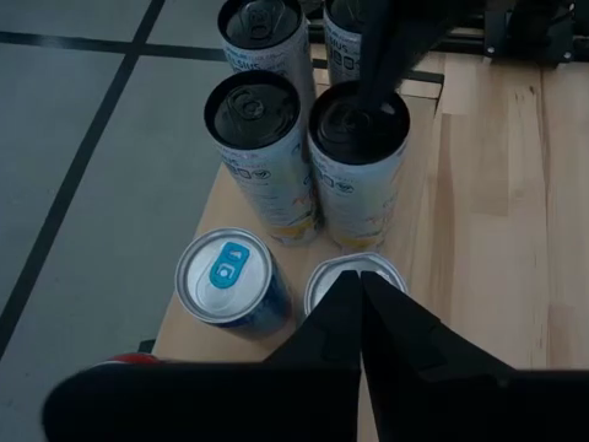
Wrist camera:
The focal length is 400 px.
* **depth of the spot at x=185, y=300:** 20.9 cm
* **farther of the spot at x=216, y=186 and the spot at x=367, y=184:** The spot at x=216, y=186
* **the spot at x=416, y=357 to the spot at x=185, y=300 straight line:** 16.8 cm
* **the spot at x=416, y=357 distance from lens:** 6.0 cm
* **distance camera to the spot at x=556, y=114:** 52.8 cm
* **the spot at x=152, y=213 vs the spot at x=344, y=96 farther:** The spot at x=152, y=213
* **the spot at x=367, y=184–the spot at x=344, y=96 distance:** 5.1 cm
